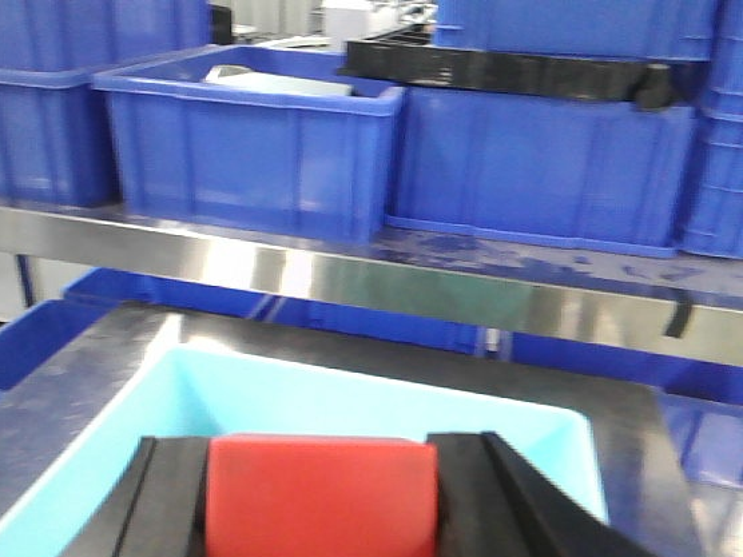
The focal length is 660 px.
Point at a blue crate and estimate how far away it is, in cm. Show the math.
Position in the image: (281, 163)
Opposite edges: (112, 119), (391, 154)
Size in the image = sqrt((391 - 112)**2 + (154 - 119)**2) = 281 px
Actual size ~ 33.3 cm
Distance from the camera = focal length * actual size / size in the image = 660 * 33.3 / 281 = 78.2 cm
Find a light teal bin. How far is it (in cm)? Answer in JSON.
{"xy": [195, 390], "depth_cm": 53.8}
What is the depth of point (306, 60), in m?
1.112
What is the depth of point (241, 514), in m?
0.098
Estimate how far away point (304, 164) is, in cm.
75.0
